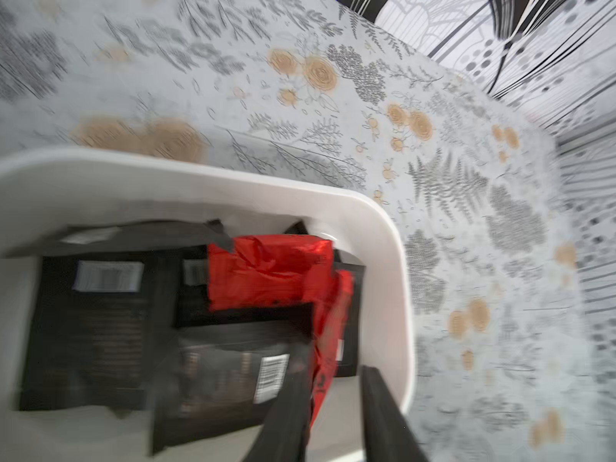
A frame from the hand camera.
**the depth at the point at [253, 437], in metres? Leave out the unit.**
0.171

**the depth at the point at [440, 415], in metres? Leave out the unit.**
0.257

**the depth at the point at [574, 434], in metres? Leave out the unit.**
0.334

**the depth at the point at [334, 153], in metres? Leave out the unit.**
0.270

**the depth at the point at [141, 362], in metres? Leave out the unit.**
0.151

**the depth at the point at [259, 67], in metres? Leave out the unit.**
0.257

